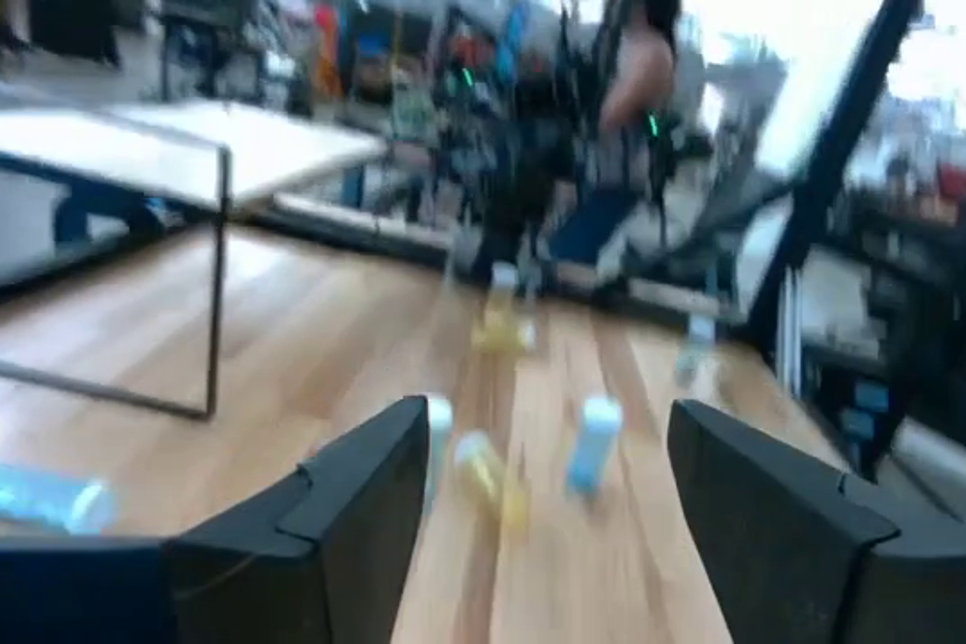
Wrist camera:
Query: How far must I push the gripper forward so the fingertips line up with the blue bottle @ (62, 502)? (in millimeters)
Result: Something like 124 millimeters.
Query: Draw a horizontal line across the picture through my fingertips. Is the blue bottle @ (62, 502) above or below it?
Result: In the picture, the blue bottle @ (62, 502) is below the fingertips.
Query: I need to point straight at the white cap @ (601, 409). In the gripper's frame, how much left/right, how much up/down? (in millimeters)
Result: The sideways and vertical offset from the gripper's axis to the white cap @ (601, 409) is 52 millimeters to the right and 130 millimeters down.
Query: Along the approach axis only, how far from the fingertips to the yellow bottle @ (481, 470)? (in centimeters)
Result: Roughly 22.9 centimeters ahead of the tips.
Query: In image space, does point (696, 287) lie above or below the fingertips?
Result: In the camera image, point (696, 287) is above the fingertips.
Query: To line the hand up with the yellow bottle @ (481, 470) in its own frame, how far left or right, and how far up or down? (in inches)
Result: Move 1.1 inches to the left and 6.4 inches down.
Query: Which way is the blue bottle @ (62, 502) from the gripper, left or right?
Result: The blue bottle @ (62, 502)? left.
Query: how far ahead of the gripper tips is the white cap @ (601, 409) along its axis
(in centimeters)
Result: 25.1 centimeters more.
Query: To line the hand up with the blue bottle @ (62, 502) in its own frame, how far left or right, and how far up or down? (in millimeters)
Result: The sideways and vertical offset from the gripper's axis to the blue bottle @ (62, 502) is 216 millimeters to the left and 112 millimeters down.
